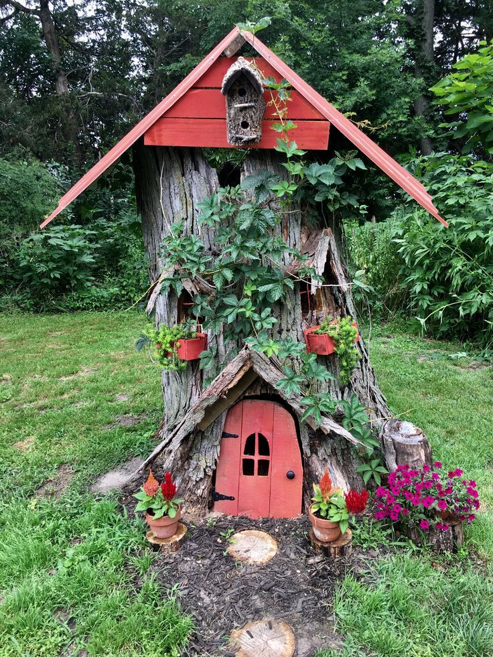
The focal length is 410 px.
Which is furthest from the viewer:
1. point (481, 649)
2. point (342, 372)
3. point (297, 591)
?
point (342, 372)

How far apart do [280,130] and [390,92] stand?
1238cm

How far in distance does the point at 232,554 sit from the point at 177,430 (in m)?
0.93

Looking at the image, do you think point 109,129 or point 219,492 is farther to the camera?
point 109,129

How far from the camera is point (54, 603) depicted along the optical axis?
88.9 inches

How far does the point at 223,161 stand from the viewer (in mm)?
3006

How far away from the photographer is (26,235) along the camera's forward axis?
409 inches

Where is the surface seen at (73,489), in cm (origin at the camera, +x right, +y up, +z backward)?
(-136, -126, -325)

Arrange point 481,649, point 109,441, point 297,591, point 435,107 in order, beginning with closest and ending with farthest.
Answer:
point 481,649 → point 297,591 → point 109,441 → point 435,107

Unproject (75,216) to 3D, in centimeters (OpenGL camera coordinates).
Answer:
(-483, 315, -1169)

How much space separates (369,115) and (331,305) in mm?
12724

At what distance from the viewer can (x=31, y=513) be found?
2.93m

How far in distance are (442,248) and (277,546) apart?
17.9ft

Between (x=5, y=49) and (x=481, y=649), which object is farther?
(x=5, y=49)

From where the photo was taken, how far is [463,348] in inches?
256

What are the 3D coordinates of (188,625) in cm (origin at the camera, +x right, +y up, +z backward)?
(-29, -150, -208)

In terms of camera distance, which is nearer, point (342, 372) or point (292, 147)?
point (292, 147)

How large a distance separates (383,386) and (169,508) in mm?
3568

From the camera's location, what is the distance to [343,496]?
2602mm

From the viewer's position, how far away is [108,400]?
5.14 meters

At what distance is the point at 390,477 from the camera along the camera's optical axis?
8.58 ft

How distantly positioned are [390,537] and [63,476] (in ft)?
8.54

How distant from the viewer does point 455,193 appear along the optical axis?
625 cm
